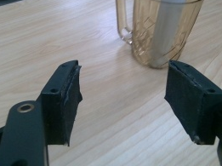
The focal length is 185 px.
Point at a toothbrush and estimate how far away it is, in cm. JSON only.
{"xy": [174, 0], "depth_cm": 18.8}
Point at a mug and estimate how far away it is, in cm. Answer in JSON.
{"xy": [162, 21], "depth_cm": 19.9}
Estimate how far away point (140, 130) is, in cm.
19.6
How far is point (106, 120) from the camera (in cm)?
20.5
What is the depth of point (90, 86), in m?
0.24
